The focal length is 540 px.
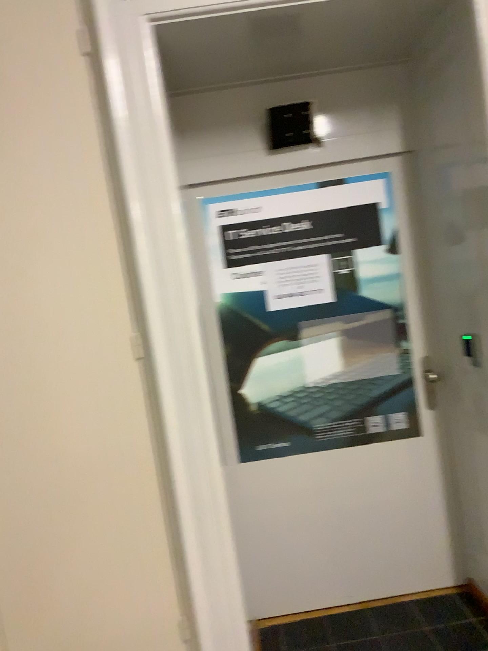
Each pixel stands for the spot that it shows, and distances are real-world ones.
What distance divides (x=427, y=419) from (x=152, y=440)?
130 centimetres

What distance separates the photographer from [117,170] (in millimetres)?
1693

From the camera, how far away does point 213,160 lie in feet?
7.52

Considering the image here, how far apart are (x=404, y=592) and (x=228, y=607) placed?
3.65ft

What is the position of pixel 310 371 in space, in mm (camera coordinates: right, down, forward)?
(297, 234, 2385)

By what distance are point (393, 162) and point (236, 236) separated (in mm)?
746

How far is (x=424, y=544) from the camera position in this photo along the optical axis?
2455mm

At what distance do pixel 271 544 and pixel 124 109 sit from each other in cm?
190

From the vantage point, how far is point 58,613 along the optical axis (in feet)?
5.85

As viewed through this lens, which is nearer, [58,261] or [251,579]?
[58,261]

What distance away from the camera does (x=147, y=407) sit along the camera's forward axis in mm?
1749

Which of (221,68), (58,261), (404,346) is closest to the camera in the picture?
(58,261)

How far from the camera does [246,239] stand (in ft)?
7.68

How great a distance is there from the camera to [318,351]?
7.80 feet

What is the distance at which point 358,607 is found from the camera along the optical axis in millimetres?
2396

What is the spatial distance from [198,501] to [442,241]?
1.44 meters

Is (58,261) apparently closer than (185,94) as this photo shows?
Yes

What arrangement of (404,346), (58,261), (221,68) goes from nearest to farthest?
(58,261), (221,68), (404,346)

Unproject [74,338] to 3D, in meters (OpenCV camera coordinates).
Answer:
(-0.54, 0.06, 1.72)

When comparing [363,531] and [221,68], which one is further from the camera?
[363,531]

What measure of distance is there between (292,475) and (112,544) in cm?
92

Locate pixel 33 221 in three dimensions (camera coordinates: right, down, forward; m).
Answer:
(-0.66, -0.30, 1.70)

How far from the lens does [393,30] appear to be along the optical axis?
1.95 m
